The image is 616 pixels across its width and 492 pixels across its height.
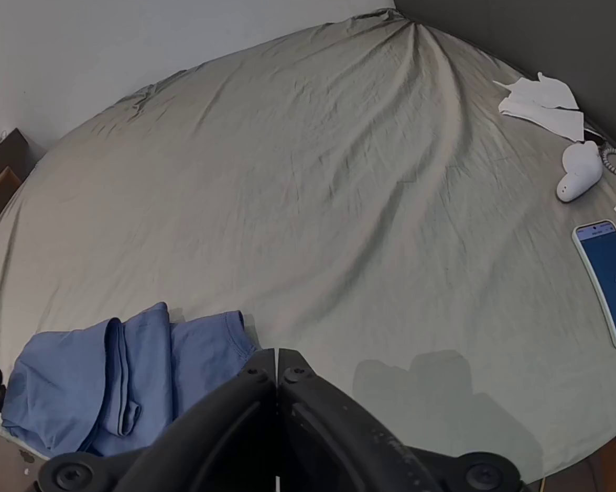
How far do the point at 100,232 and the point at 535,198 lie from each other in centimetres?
72.4

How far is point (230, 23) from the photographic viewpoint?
1.032m

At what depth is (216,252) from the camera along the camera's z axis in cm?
38.5

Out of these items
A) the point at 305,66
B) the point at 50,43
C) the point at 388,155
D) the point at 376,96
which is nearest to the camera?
the point at 388,155

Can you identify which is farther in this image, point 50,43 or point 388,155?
point 50,43

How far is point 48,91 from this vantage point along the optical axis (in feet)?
3.482

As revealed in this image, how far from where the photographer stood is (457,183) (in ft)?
1.147

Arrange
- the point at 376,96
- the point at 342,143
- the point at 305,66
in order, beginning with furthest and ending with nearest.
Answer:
the point at 305,66 → the point at 376,96 → the point at 342,143

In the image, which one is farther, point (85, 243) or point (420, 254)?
point (85, 243)

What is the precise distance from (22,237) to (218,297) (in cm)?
80.3

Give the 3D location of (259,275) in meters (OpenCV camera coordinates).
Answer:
(-0.056, 0.035, 0.345)

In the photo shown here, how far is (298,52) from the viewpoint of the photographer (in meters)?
0.860

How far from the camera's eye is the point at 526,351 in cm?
21.7

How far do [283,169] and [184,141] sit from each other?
330mm

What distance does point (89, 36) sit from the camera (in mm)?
915

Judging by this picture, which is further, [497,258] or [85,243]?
[85,243]

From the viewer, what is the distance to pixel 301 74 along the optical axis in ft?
2.329

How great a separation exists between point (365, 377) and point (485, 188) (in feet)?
0.877

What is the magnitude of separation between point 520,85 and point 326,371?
606mm

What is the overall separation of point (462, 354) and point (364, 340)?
0.093 metres

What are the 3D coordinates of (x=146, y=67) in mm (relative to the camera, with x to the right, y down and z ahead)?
(-770, -860, 1117)

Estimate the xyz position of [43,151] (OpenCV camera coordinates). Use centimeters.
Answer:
(-169.7, -58.6, 133.6)

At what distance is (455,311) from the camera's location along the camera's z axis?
262 mm
